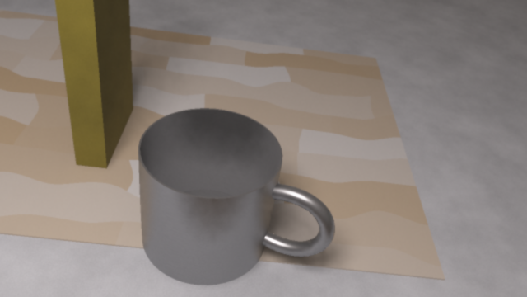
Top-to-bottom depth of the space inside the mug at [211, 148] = 74 millimeters
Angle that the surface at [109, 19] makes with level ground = 90°
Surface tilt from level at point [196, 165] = 89°
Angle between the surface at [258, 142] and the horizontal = 90°
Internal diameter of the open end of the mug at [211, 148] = 86 millimeters
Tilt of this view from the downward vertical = 52°
